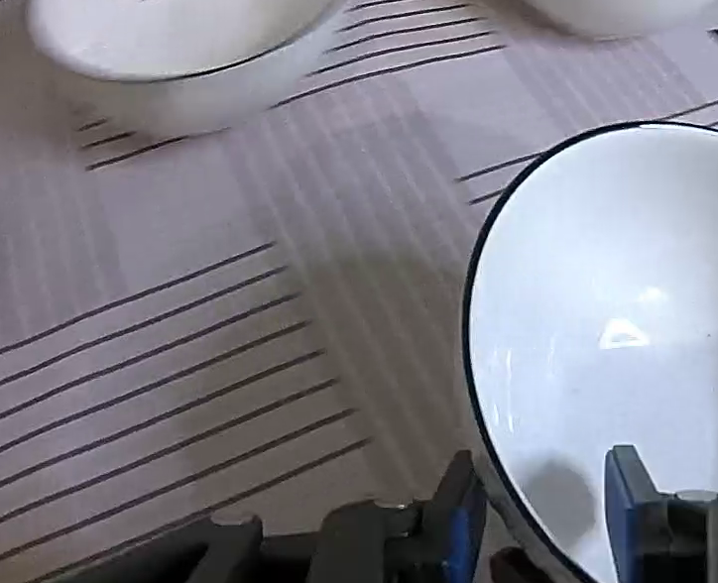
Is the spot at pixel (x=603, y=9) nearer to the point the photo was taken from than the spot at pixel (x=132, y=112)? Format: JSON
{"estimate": false}
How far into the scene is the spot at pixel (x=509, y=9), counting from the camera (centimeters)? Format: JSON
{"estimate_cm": 33.1}
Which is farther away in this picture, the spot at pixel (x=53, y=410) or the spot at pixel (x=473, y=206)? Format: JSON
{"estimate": "spot at pixel (x=473, y=206)"}
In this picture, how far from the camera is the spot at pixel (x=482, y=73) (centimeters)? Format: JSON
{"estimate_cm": 30.6}
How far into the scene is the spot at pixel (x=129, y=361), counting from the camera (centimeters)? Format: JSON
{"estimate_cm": 23.4}
